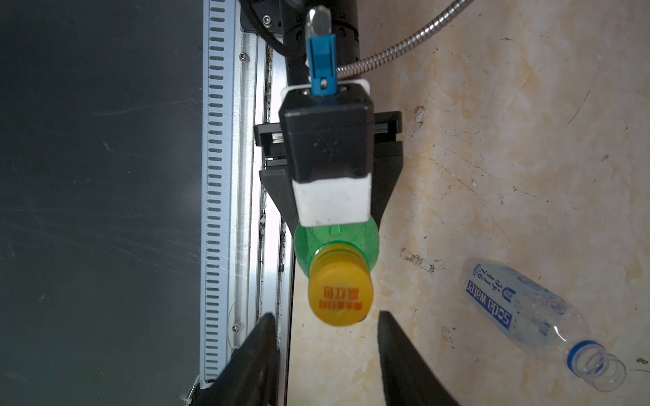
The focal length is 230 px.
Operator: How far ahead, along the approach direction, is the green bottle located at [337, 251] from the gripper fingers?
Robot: 2.0 cm
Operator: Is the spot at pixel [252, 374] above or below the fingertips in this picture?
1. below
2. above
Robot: 1. below
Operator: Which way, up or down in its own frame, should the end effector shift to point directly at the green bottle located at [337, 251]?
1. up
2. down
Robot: 1. up
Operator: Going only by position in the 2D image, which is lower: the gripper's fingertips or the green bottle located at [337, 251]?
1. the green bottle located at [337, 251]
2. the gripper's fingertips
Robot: 2. the gripper's fingertips
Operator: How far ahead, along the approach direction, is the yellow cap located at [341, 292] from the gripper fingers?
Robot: 0.8 cm
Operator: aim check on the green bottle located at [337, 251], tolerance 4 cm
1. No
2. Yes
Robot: 2. Yes
